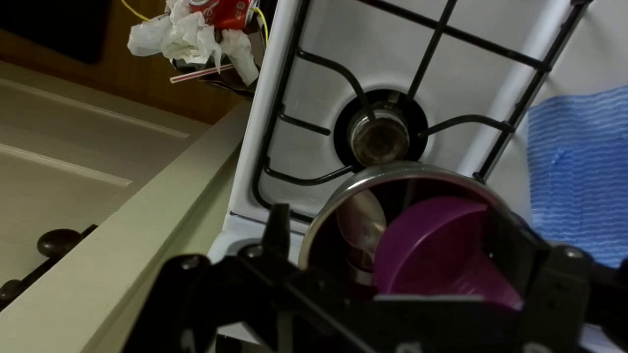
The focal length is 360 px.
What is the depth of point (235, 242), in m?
0.380
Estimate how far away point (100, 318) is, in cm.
36.1
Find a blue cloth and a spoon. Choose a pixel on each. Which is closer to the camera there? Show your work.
Blue cloth: pixel (579, 123), depth ~ 34.2 cm
Spoon: pixel (360, 217), depth ~ 30.2 cm
Compare the depths: 30.2 < 34.2
Answer: spoon
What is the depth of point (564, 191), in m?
0.361
